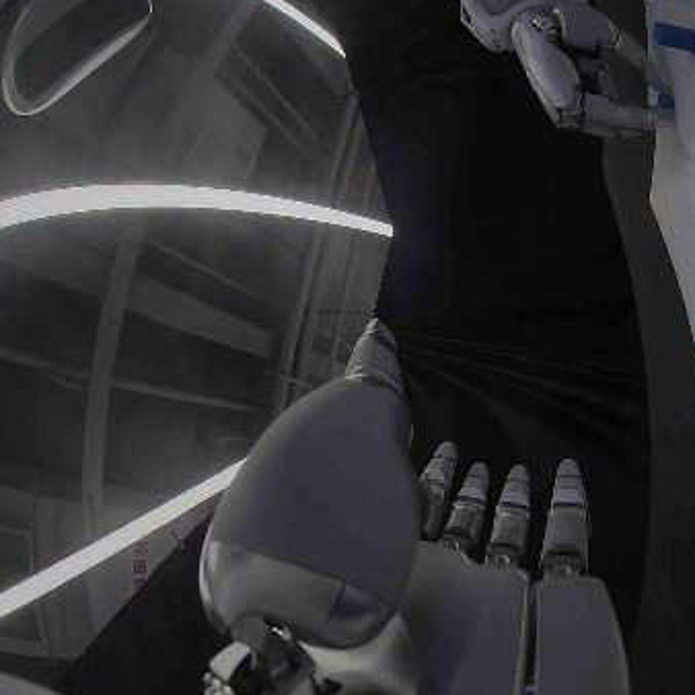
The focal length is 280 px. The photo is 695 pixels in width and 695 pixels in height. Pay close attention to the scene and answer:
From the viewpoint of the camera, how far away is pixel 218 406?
2.322 m

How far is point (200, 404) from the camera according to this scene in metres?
2.256

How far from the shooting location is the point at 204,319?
205.9 centimetres

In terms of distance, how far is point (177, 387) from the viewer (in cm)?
206.1
